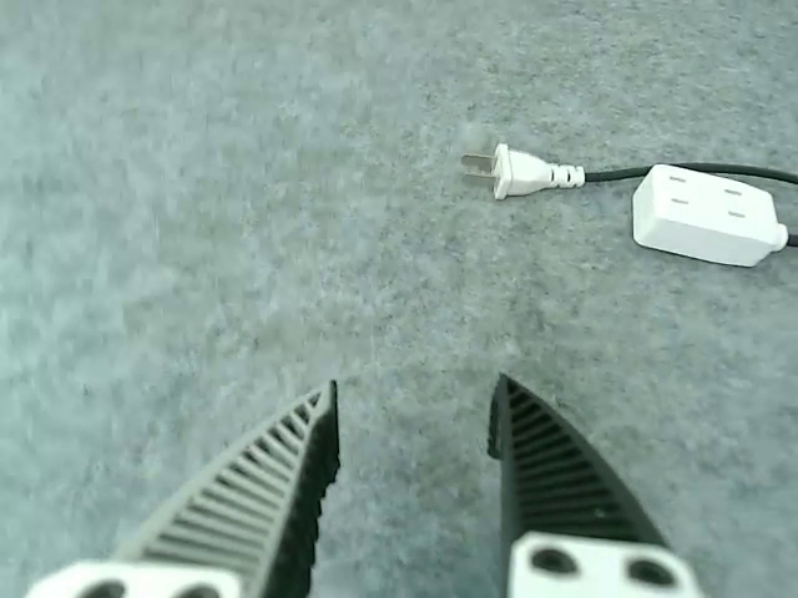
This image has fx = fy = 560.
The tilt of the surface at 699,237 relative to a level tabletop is 88°.
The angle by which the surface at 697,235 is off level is 87°.
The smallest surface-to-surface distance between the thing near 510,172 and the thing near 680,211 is 2.1 centimeters.
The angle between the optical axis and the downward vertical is 34°.
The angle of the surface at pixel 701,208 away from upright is 84°.
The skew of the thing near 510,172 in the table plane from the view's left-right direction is 11°.
